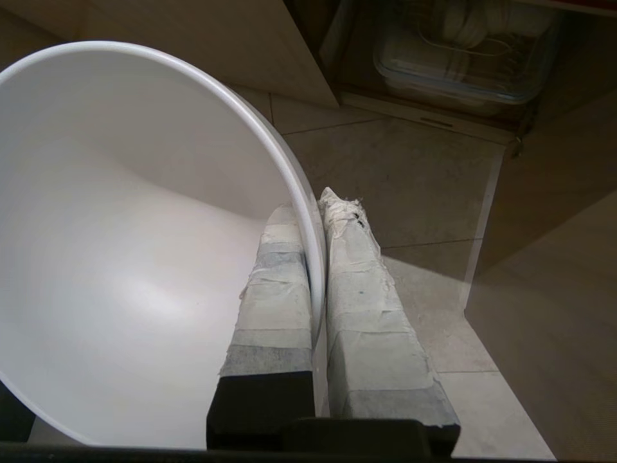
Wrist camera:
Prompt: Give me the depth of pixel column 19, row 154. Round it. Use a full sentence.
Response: Measured from the camera, pixel column 19, row 154 is 13 centimeters away.

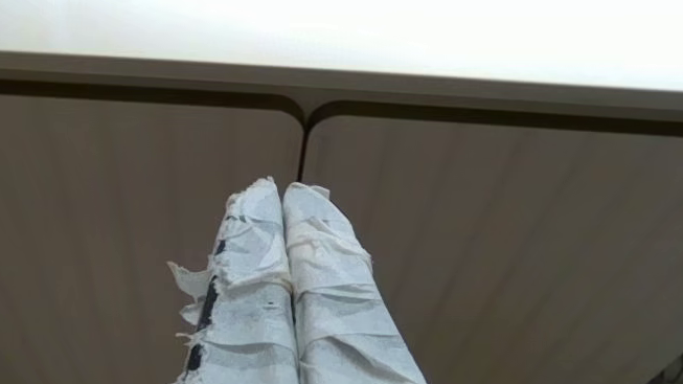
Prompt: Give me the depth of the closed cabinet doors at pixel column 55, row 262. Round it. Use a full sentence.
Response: Measured from the camera, the closed cabinet doors at pixel column 55, row 262 is 61 centimeters away.

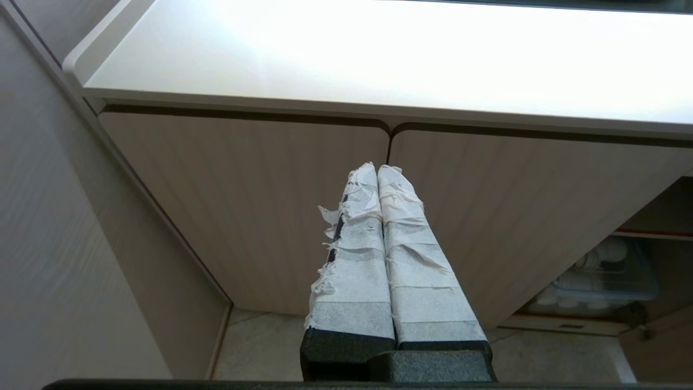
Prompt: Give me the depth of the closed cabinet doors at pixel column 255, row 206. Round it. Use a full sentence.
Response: Measured from the camera, the closed cabinet doors at pixel column 255, row 206 is 65 centimeters away.

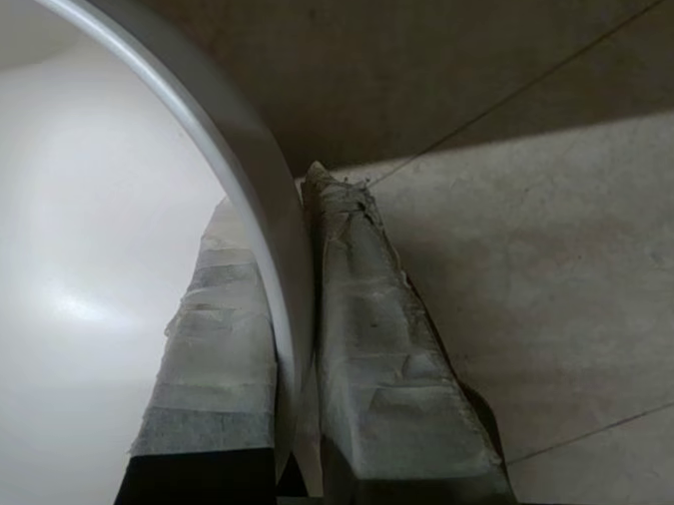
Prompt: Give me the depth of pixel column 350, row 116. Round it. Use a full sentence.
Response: Measured from the camera, pixel column 350, row 116 is 62 centimeters away.

